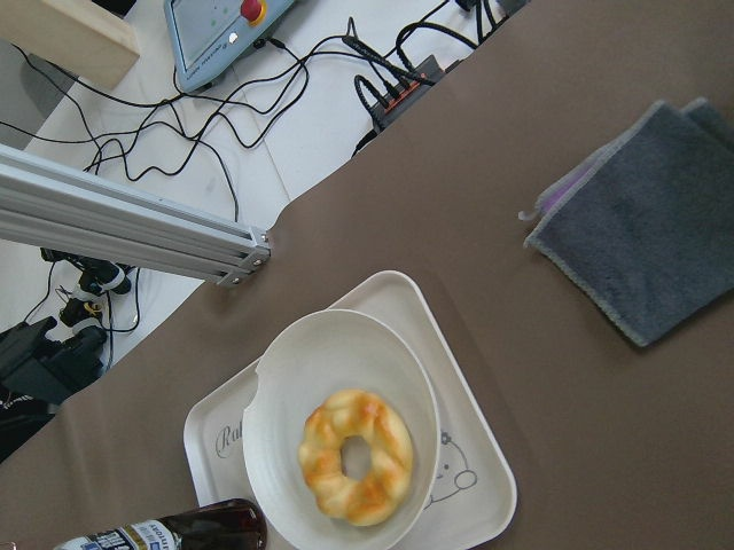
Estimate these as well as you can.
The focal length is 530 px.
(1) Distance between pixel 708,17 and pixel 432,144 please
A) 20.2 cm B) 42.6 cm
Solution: A
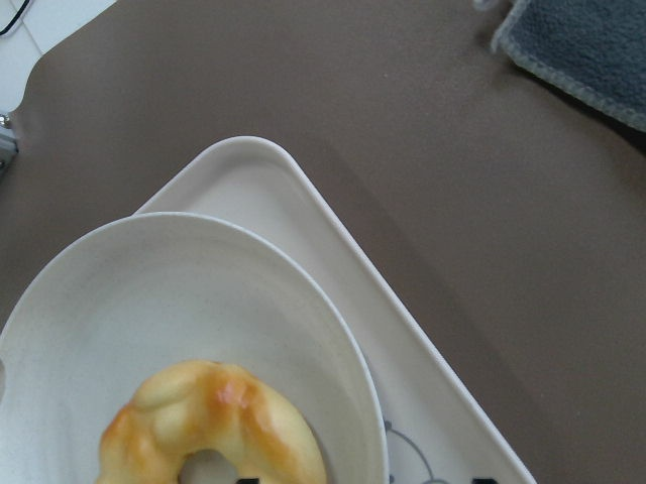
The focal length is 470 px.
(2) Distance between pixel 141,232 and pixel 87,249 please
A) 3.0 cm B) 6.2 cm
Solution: A
